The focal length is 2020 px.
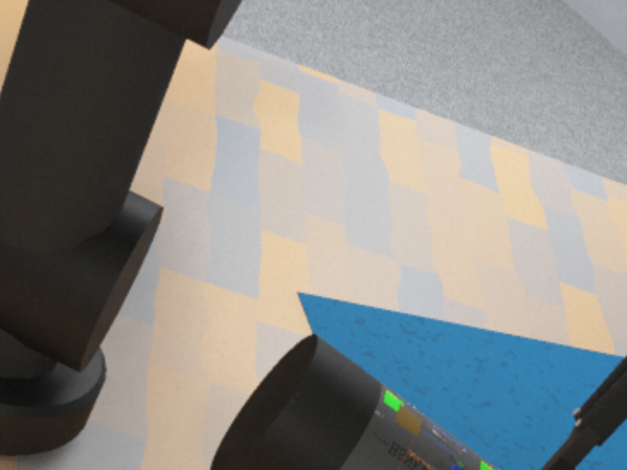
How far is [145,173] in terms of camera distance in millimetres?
1417

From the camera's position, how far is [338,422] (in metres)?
0.971

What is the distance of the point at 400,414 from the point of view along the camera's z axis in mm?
994

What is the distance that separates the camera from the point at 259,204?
4.741ft

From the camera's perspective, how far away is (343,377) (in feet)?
3.230

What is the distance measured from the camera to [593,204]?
167.5 cm

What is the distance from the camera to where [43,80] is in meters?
0.978

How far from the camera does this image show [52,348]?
3.519 feet
